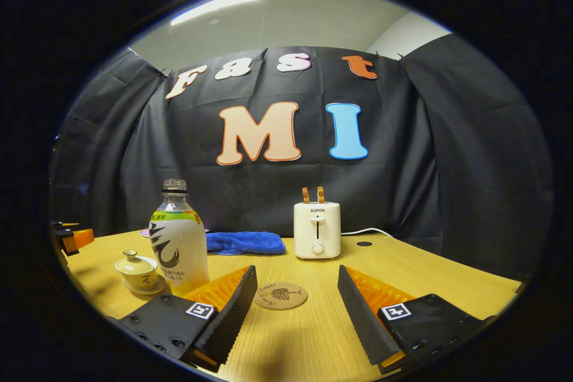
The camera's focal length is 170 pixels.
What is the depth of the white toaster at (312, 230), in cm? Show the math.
True size ≈ 14.5 cm
Edge pixels: (294, 230), (340, 230)
Size in the image = 340 - 294 = 46 px
Depth = focal length × true size / size in the image = 170 × 14.5 / 46 = 53.6 cm
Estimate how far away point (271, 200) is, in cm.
86.1
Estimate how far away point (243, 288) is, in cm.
10.8
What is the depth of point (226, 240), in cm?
55.7
